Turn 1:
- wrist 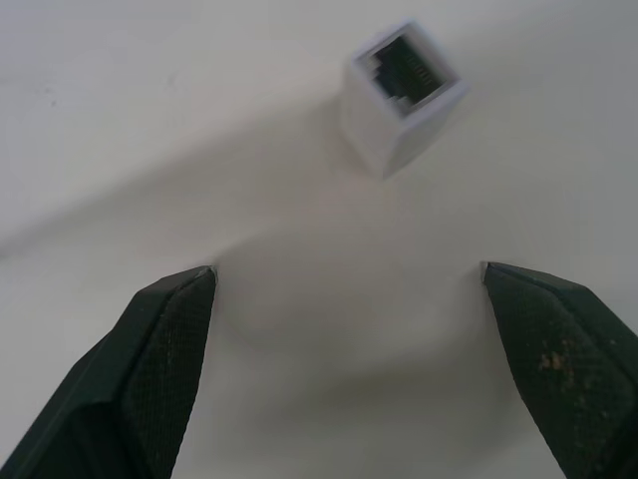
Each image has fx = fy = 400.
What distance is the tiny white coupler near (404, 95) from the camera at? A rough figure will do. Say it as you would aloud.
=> Nine centimetres.
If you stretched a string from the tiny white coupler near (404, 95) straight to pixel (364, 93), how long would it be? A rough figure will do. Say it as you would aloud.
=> One centimetre.
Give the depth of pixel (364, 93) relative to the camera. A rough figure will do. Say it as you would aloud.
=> Nine centimetres.
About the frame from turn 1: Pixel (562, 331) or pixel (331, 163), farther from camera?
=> Pixel (331, 163).
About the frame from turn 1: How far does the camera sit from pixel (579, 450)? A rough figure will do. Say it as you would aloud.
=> Six centimetres.
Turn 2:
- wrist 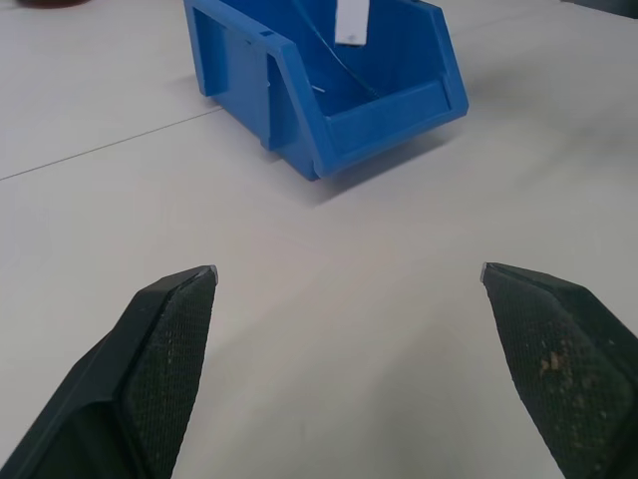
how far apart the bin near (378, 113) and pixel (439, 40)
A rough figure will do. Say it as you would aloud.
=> Seven centimetres.
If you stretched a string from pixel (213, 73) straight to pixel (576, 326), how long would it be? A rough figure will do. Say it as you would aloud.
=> Thirty centimetres.
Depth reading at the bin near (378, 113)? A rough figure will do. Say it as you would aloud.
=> Twenty-four centimetres.
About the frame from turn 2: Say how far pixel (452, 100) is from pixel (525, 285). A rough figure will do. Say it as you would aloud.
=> Twenty-two centimetres.
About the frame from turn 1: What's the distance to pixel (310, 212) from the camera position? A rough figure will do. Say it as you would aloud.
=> Eleven centimetres.
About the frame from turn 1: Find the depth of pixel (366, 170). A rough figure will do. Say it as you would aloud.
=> Eleven centimetres.
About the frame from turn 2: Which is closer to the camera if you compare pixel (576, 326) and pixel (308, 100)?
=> Pixel (576, 326).
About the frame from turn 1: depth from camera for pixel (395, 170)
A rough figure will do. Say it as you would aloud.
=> Eleven centimetres.
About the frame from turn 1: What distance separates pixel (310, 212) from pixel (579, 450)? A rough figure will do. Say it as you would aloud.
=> Eight centimetres.
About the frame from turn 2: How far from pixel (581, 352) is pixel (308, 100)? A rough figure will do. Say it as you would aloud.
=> Nineteen centimetres.
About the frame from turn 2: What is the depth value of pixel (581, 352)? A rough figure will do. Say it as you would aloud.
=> Seven centimetres.
